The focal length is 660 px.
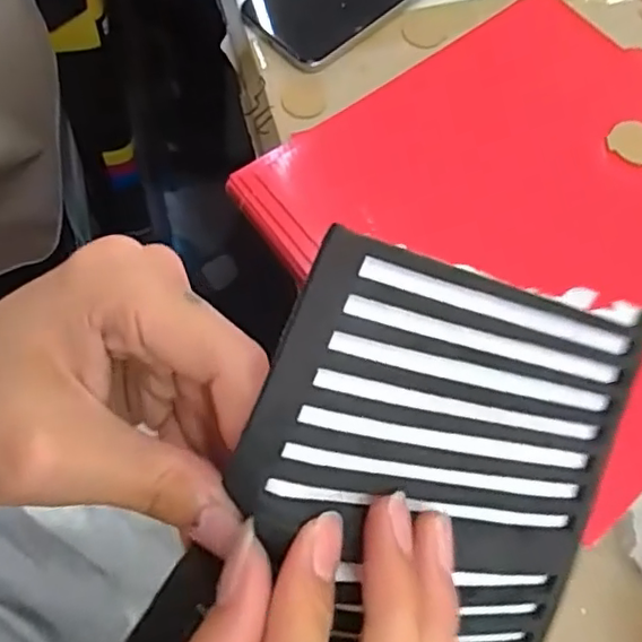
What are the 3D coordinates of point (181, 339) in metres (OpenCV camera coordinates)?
(-0.035, 0.003, 0.172)

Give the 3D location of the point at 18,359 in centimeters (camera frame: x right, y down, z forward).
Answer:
(-7.6, 0.8, 17.1)

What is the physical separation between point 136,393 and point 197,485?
3.9 centimetres

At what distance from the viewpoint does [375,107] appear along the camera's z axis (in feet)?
1.16

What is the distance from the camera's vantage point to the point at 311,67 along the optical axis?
40.7cm

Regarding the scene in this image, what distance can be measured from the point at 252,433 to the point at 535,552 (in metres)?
0.10

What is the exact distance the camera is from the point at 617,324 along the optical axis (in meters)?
0.20

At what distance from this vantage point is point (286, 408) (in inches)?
6.33

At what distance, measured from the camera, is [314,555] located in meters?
0.17

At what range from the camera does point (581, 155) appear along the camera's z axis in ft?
1.13

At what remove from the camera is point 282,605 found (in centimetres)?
15.8

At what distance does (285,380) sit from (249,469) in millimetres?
25

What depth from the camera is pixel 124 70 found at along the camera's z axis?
1106mm

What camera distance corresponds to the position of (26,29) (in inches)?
23.05

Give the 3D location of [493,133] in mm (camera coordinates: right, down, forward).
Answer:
(95, -104, 352)
